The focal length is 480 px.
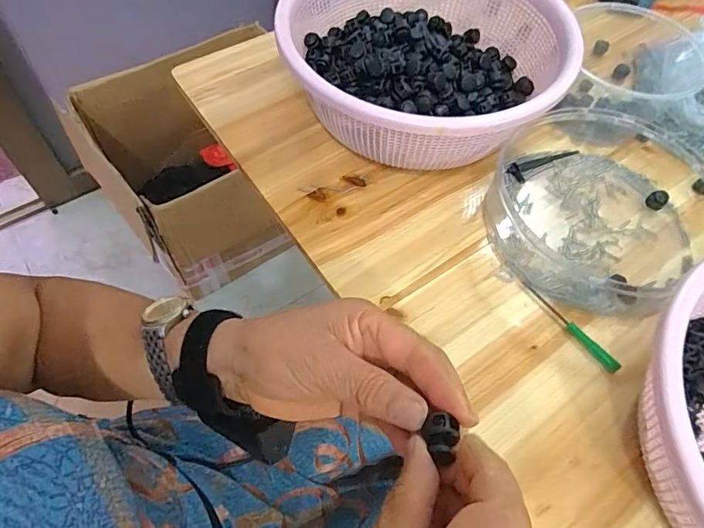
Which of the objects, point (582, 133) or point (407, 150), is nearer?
point (407, 150)

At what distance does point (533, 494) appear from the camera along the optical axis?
0.33 meters

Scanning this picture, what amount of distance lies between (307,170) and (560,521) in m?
0.36

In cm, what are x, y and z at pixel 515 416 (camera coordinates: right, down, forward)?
(12.2, 11.4, 36.2)

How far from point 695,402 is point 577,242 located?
0.511ft

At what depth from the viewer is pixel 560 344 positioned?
39.5 centimetres

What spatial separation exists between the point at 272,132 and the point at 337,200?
0.11 m

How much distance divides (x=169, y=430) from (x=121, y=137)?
974 mm

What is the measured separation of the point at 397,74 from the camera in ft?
1.48

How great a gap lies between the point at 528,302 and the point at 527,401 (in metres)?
0.09

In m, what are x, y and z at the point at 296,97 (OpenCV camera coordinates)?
(-0.062, -0.186, 0.539)

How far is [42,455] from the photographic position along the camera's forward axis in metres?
0.23

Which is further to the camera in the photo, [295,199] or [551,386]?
[295,199]

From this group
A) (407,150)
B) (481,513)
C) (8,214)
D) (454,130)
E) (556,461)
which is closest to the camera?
(481,513)

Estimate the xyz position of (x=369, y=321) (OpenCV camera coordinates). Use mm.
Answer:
(9, 31, 259)

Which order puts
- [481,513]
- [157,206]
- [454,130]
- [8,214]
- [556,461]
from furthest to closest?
[8,214]
[157,206]
[454,130]
[556,461]
[481,513]

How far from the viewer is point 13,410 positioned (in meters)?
0.24

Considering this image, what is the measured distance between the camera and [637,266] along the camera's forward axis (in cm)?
43.5

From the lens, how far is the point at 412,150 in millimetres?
432

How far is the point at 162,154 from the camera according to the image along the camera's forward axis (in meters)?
1.32

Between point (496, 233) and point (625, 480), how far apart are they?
219mm

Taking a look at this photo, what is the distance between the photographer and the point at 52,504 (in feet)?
0.73

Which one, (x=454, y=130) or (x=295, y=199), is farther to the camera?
(x=295, y=199)
